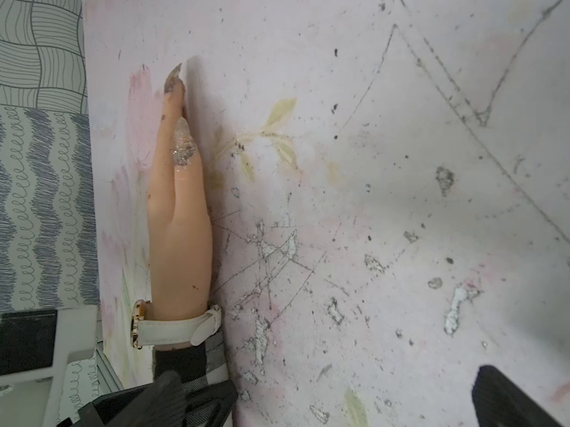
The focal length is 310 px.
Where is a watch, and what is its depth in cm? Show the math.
Pixel: (151, 332)
Edge pixels: (131, 323), (218, 330)
Apparent size = √((218 − 131)² + (330 − 323)²) = 87 px
Actual size ≈ 6.6 cm
Depth = focal length × actual size / apparent size = 310 × 6.6 / 87 = 23.5 cm
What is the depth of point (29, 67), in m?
0.475
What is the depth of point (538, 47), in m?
0.102
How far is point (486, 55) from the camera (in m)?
0.112
